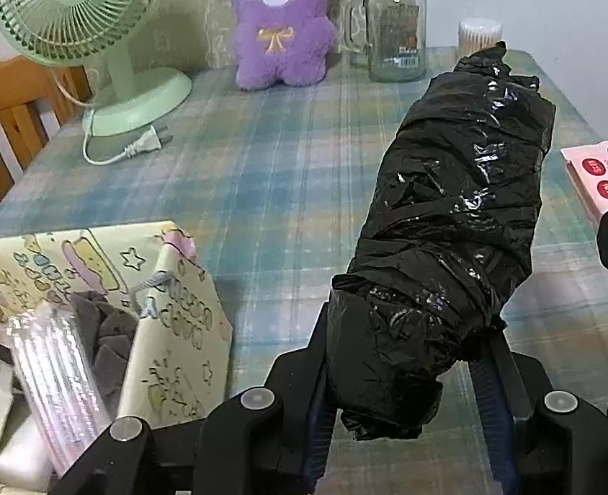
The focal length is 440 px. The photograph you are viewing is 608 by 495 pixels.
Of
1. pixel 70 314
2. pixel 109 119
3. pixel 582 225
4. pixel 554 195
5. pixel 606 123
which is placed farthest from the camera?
pixel 606 123

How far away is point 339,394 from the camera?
8.8 centimetres

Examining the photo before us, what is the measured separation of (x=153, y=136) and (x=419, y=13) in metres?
0.34

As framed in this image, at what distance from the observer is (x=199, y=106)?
21.62 inches

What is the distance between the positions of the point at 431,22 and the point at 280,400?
62.4 cm

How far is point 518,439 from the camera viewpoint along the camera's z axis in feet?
0.21

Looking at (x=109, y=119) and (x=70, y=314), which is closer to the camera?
(x=70, y=314)

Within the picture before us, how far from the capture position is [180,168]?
0.45 m

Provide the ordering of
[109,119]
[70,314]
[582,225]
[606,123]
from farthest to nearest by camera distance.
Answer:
[606,123], [109,119], [582,225], [70,314]

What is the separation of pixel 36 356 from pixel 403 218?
0.20m

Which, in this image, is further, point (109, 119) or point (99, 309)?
point (109, 119)

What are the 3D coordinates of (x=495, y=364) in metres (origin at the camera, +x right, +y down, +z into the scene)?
(0.038, 0.025, 0.083)

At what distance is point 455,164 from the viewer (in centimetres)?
10.0

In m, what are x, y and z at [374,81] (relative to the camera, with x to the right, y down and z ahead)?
(0.084, -0.209, 0.530)

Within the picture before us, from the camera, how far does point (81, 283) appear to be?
0.24m

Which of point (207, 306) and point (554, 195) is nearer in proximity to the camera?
point (207, 306)

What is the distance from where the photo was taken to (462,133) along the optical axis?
10.0cm

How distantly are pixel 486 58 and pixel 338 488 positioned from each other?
0.21 metres

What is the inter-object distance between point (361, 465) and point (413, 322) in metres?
0.17

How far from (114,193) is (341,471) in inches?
13.88

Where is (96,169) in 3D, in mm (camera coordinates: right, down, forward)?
(-251, -84, 481)

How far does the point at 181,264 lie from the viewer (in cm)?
21.5

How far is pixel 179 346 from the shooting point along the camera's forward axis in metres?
0.20
